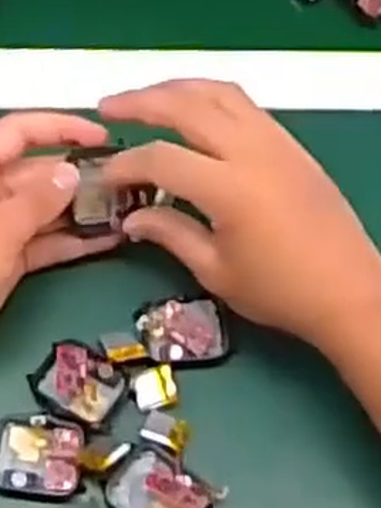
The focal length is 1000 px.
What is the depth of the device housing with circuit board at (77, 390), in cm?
49.4
